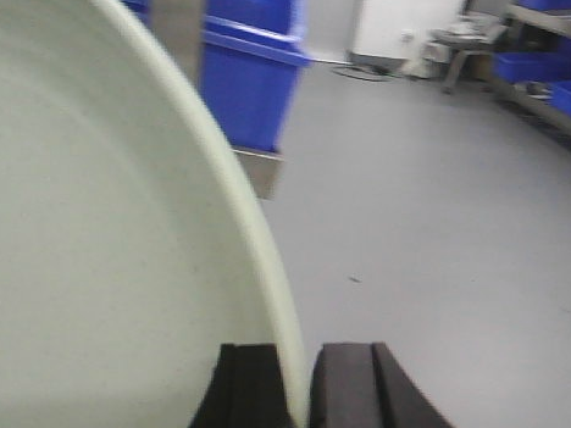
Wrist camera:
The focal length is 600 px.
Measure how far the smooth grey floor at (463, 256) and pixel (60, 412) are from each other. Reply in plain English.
They're about 2268 millimeters apart.
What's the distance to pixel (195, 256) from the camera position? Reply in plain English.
Around 124 millimeters.
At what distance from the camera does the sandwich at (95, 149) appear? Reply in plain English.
I'd need a view that shows the sandwich, and this one doesn't.
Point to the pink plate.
I don't see a pink plate.
